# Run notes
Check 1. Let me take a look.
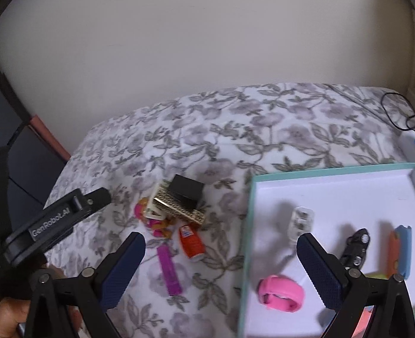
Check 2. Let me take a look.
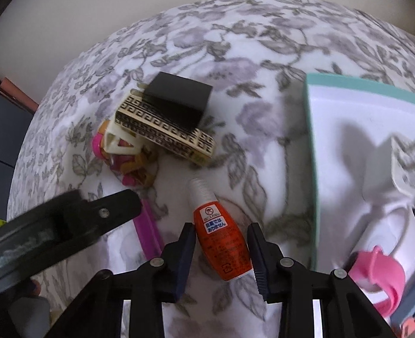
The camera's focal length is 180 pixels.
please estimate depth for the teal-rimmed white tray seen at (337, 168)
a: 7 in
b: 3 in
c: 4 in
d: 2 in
c: 4 in
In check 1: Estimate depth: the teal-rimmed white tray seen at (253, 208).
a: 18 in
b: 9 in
b: 9 in
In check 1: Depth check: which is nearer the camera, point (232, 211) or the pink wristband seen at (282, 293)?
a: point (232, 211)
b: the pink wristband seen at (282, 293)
b: the pink wristband seen at (282, 293)
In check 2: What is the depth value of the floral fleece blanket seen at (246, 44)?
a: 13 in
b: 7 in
b: 7 in
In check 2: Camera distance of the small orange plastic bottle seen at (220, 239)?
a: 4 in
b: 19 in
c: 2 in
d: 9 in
a: 4 in
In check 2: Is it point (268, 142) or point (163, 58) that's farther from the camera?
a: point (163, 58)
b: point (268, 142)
a: point (163, 58)
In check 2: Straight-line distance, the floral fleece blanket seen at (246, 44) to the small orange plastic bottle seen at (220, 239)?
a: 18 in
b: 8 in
b: 8 in
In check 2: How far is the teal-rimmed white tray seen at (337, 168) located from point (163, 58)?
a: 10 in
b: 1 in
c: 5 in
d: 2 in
a: 10 in
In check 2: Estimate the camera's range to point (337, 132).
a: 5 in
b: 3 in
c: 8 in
a: 5 in
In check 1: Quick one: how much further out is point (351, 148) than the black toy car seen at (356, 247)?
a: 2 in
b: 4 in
b: 4 in
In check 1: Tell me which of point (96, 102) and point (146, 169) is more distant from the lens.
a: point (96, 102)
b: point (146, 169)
a: point (96, 102)
